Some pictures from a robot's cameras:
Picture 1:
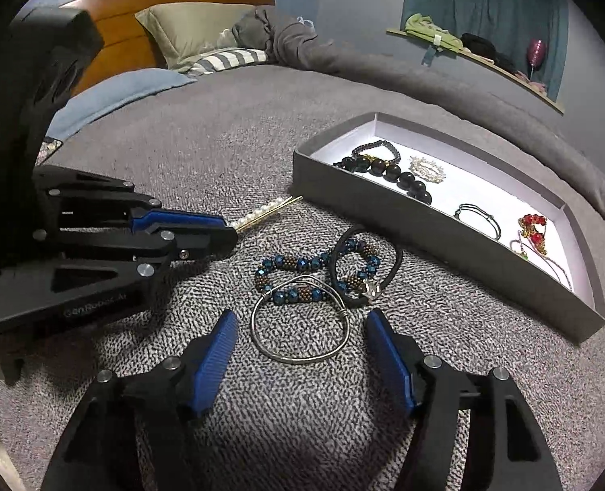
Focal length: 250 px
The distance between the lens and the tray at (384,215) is 6 inches.
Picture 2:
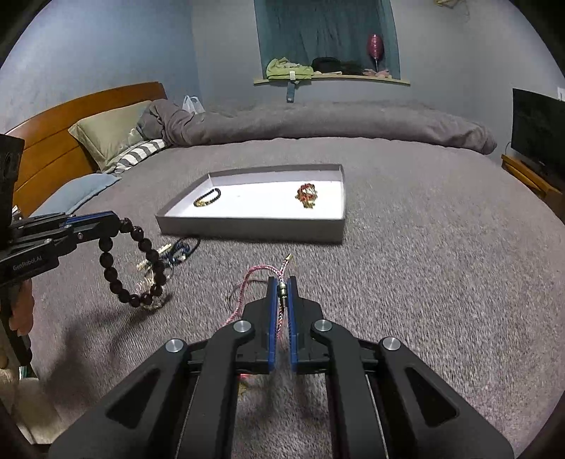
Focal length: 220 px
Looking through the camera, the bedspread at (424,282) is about 7 inches away.
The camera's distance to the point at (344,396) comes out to 2 inches.
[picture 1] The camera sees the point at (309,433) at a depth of 3 inches.
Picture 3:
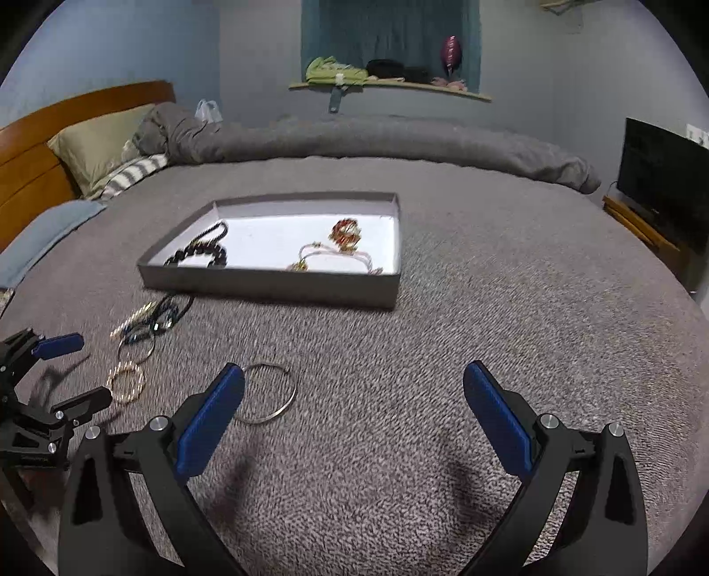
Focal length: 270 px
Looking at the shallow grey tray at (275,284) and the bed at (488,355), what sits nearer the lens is the bed.
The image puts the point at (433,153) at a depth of 26 inches.
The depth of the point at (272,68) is 64 inches.
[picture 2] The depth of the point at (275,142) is 30 inches.
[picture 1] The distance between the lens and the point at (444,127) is 16 inches.
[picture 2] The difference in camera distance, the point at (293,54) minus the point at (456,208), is 67 inches.
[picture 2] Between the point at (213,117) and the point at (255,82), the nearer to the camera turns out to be the point at (213,117).
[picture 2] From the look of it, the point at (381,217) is 11 inches from the camera.
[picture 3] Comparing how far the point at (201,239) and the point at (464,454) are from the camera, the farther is the point at (201,239).
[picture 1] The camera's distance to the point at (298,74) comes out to 25 inches.
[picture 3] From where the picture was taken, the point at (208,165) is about 31 inches away.
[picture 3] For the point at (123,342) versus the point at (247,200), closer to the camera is the point at (123,342).
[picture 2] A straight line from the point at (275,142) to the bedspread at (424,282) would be 28 inches long.
